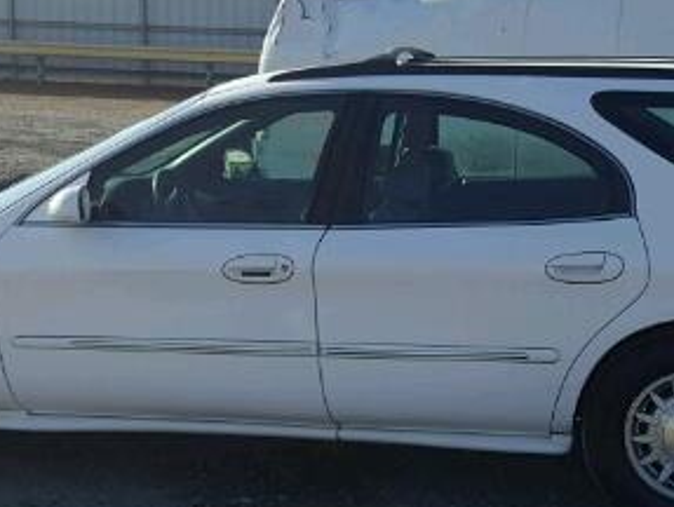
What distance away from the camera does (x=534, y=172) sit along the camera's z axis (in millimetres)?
5525

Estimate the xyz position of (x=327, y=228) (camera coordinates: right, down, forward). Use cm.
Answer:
(-3, -9, 556)

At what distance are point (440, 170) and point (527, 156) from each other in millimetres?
319

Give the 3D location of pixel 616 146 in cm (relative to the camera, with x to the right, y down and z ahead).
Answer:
(97, -37, 546)

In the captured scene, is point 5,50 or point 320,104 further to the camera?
point 5,50

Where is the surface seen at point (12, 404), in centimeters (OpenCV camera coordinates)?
(-120, 56, 584)

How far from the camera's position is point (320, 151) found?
224 inches

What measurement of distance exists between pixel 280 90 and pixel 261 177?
33cm

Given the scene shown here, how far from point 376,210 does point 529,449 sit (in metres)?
1.00

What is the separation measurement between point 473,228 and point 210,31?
33587mm

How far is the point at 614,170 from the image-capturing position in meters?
5.45

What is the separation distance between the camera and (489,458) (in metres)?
6.37

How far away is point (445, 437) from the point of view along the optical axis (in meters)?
5.55

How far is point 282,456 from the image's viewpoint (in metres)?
6.33

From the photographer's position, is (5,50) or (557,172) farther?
(5,50)

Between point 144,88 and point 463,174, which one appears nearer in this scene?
point 463,174

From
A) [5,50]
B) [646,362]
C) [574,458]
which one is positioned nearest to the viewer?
[646,362]

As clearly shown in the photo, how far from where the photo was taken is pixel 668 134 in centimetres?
548

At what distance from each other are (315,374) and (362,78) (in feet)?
3.63

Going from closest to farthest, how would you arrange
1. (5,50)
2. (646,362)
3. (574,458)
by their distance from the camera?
(646,362) < (574,458) < (5,50)

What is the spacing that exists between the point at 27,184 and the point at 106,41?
33.9 metres

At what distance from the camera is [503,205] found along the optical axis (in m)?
5.51

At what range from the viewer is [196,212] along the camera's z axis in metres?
5.75
